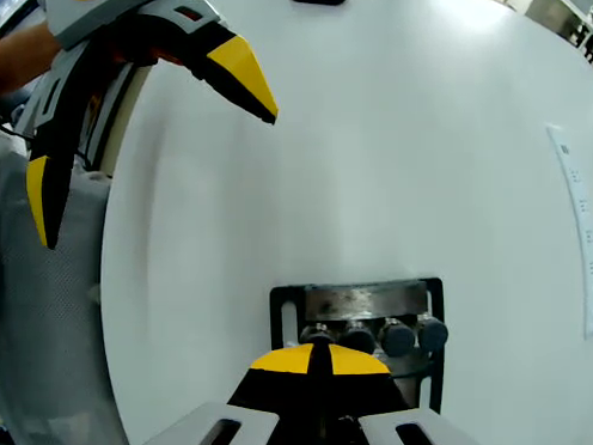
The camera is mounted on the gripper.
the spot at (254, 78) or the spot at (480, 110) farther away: the spot at (480, 110)
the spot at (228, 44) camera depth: 0.102 m
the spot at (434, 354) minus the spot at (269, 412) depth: 0.107 m
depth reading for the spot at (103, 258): 0.222 m
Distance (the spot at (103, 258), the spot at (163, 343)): 0.120 m
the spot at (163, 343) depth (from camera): 0.193 m
